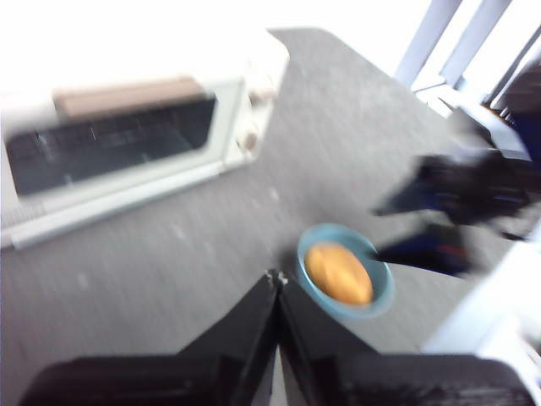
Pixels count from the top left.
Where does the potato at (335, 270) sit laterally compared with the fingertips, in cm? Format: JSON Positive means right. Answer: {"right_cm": 7.0}
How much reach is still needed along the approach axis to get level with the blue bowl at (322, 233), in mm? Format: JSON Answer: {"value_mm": 357}
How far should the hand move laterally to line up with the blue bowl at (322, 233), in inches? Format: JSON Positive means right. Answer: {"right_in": 2.3}
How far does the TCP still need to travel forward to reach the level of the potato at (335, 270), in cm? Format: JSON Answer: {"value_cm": 30.2}
